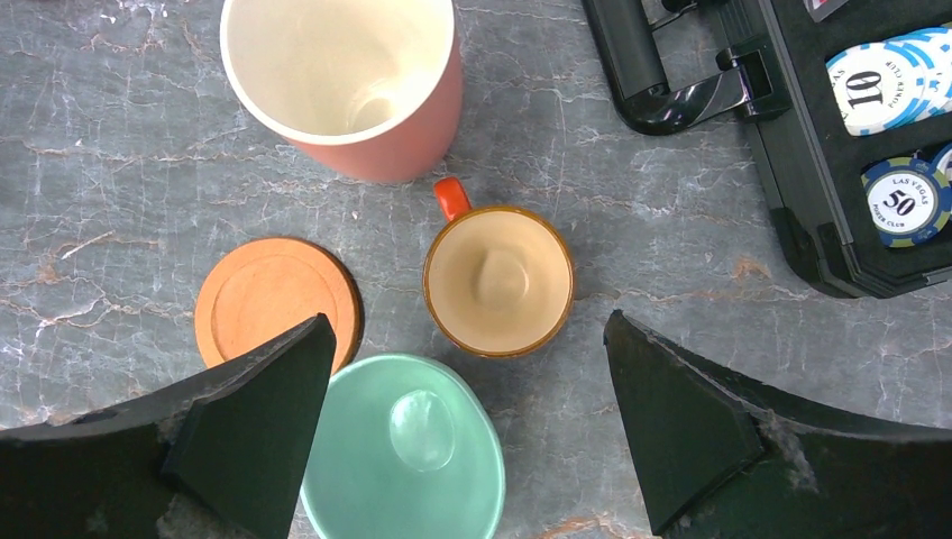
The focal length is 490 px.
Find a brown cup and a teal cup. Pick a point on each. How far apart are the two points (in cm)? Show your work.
Brown cup: pixel (497, 270), depth ≈ 25.6 cm
Teal cup: pixel (404, 474), depth ≈ 25.1 cm
Difference across the image ≈ 11.6 cm
Depth difference = 25.6 - 25.1 = 0.5 cm
Total distance = √(difference across the image² + depth difference²) = √(11.6² + 0.5²) = 11.6 cm
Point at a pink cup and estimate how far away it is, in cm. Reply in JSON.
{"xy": [345, 66], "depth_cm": 23.8}
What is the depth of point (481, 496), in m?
0.211
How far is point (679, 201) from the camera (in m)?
0.257
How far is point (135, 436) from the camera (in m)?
0.063
